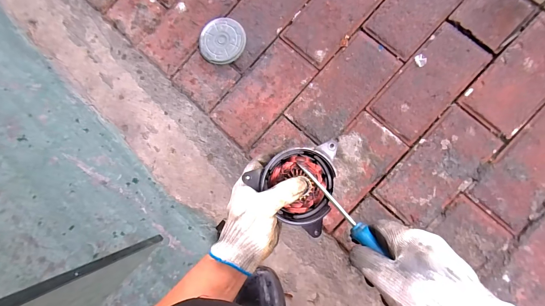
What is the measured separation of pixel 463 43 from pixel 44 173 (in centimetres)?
86.9

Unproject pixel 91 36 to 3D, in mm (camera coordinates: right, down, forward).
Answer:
(-429, -275, 647)

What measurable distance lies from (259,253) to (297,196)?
0.08 metres

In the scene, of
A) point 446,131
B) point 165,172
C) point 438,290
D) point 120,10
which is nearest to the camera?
point 438,290

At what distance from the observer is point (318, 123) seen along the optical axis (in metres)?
0.55

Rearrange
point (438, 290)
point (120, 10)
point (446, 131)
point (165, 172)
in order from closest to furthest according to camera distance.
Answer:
1. point (438, 290)
2. point (446, 131)
3. point (165, 172)
4. point (120, 10)

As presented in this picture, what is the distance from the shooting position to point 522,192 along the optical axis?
0.49 meters

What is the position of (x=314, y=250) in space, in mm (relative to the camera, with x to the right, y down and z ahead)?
(80, 187, 526)

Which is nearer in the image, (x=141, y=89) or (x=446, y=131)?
(x=446, y=131)

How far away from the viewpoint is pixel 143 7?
0.64m

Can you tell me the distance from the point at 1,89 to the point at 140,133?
33.4 centimetres

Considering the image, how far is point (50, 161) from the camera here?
0.57 m

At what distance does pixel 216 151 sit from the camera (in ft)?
1.87

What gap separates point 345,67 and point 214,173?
0.34 m

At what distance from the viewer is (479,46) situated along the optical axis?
0.52m

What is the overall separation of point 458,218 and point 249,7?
0.59 metres

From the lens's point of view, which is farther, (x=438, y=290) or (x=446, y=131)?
(x=446, y=131)

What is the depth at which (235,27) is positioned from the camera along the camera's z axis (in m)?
0.58

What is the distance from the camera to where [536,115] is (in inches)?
19.71

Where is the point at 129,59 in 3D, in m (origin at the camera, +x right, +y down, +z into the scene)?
(-0.327, -0.215, 0.627)

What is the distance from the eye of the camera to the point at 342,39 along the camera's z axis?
0.56 m

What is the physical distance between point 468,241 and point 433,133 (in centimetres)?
20.5

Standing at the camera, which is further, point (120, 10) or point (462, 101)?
point (120, 10)
